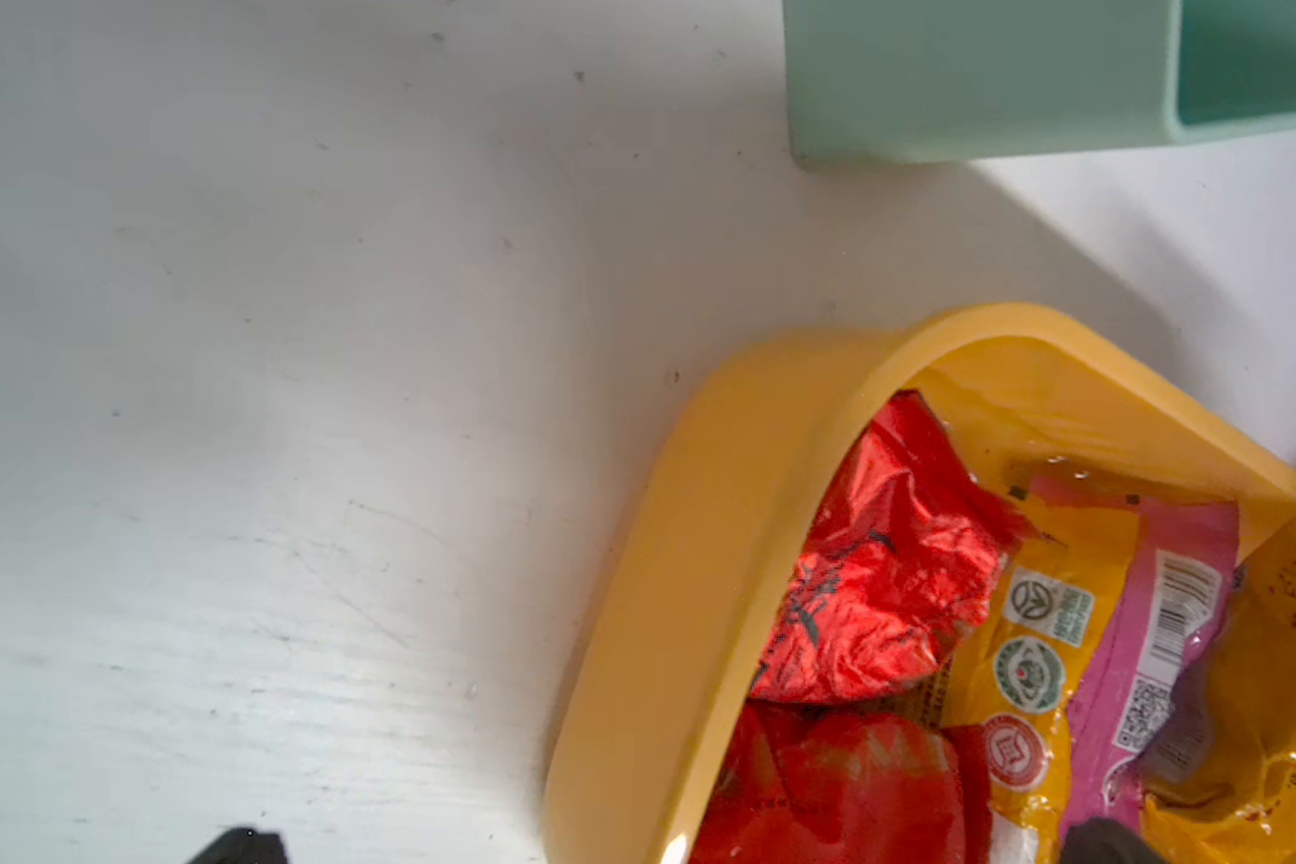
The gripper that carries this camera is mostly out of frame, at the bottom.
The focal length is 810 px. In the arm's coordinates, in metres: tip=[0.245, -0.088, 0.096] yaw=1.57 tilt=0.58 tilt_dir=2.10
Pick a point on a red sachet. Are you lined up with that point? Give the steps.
Red sachet: pixel (914, 539)
Going straight down, the gripper lands at: (478, 588)
Error right in the picture ≈ 0.075 m
Error up in the picture ≈ 0.012 m
Picture right, in the arm's axes = (cos(yaw), sin(yaw)) = (cos(1.57), sin(1.57)) = (0.001, 1.000)
Picture up, in the arm's axes = (-sin(yaw), cos(yaw)) = (-1.000, 0.001)
Move = error right · picture right + error up · picture up = 0.075 · (0.001, 1.000) + 0.012 · (-1.000, 0.001) = (-0.012, 0.075) m
Goal = tip + move = (0.245, -0.088) + (-0.012, 0.075) = (0.233, -0.013) m
Length of the move = √((-0.012)² + 0.075²) = 0.076 m
Lined up (within 0.02 m)? 0.076 ≥ 0.02, so no
